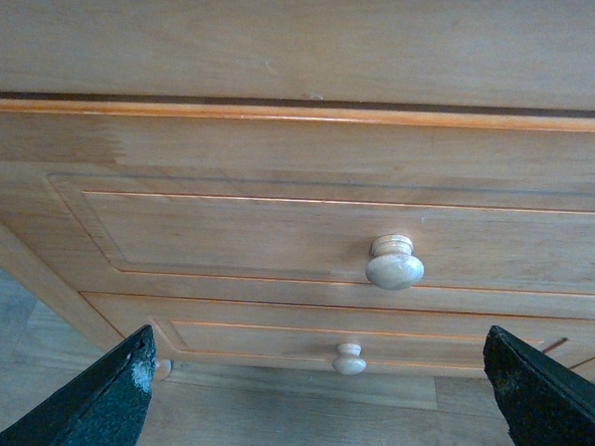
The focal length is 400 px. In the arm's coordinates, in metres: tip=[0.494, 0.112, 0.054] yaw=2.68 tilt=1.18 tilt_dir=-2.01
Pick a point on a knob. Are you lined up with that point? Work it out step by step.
Knob: pixel (392, 270)
Where the gripper would land if it went straight down: below the picture
Error right in the picture ≈ 0.037 m
Error up in the picture ≈ 0.052 m
Picture right, in the arm's axes = (cos(yaw), sin(yaw)) = (cos(2.68), sin(2.68)) = (-0.895, 0.445)
Picture up, in the arm's axes = (-sin(yaw), cos(yaw)) = (-0.445, -0.895)
Move = error right · picture right + error up · picture up = 0.037 · (-0.895, 0.445) + 0.052 · (-0.445, -0.895) = (-0.056, -0.030) m
New position = tip + move = (0.494, 0.112) + (-0.056, -0.030) = (0.438, 0.082) m
Length of the move = √((-0.056)² + (-0.030)²) = 0.064 m
Lined up (within 0.02 m)? 0.064 ≥ 0.02, so no
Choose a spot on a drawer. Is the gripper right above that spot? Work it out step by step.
Drawer: pixel (197, 330)
Where the gripper would land if it went straight down: below the picture
Error right in the picture ≈ -0.080 m
Error up in the picture ≈ 0.091 m
Picture right, in the arm's axes = (cos(yaw), sin(yaw)) = (cos(2.68), sin(2.68)) = (-0.895, 0.445)
Picture up, in the arm's axes = (-sin(yaw), cos(yaw)) = (-0.445, -0.895)
Move = error right · picture right + error up · picture up = -0.080 · (-0.895, 0.445) + 0.091 · (-0.445, -0.895) = (0.031, -0.117) m
New position = tip + move = (0.494, 0.112) + (0.031, -0.117) = (0.525, -0.005) m
Length of the move = √(0.031² + (-0.117)²) = 0.121 m
Lined up (within 0.02 m)? 0.121 ≥ 0.02, so no
